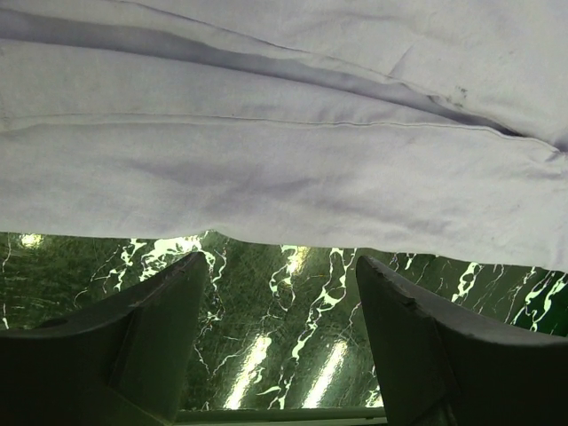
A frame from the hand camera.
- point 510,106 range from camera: 0.263 m
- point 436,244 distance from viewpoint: 0.290 m
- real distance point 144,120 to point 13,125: 0.058 m
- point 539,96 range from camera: 0.271 m
